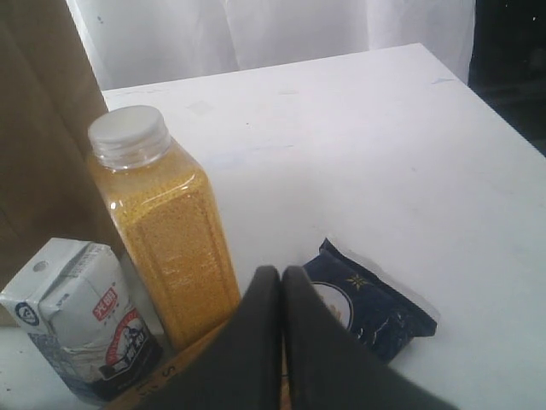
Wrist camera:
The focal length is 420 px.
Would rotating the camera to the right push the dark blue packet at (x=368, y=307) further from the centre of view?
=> no
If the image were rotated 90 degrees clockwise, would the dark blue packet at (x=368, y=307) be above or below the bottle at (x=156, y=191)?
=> below
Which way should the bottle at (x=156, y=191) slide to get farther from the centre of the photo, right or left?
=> left
